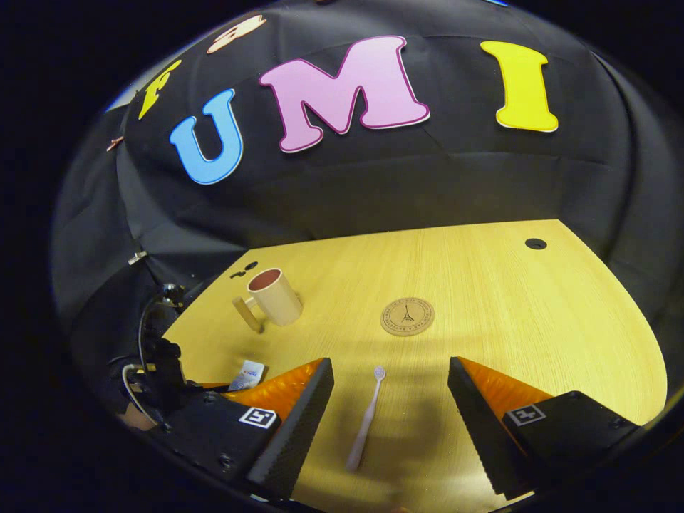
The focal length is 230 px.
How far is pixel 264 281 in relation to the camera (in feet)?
1.374

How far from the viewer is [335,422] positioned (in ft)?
0.680

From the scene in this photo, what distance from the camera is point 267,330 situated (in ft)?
1.343

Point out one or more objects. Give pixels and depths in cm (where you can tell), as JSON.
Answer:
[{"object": "coaster", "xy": [407, 315], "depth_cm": 33.6}, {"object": "toothbrush", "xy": [362, 441]}, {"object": "toothpaste", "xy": [247, 372], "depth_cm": 31.4}, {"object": "cup", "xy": [274, 297], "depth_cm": 38.0}]

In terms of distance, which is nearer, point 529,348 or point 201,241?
point 529,348

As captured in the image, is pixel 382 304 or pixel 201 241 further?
pixel 201 241

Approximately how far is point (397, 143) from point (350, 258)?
33.0cm

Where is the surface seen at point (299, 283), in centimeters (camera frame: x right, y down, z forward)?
(-10.0, 7.2, 52.8)

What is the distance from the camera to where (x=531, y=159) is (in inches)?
13.52

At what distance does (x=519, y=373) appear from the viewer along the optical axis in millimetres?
174

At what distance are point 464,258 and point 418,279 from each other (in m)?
0.113

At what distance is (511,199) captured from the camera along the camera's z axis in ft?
1.419

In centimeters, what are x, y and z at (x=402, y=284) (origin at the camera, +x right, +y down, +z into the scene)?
(11.2, 5.9, 41.0)

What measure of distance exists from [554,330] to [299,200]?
0.665m

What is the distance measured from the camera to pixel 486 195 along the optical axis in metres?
0.454

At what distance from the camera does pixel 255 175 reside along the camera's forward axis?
23.51 inches

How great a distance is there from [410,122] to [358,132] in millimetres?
122

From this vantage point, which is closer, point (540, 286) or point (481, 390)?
point (481, 390)
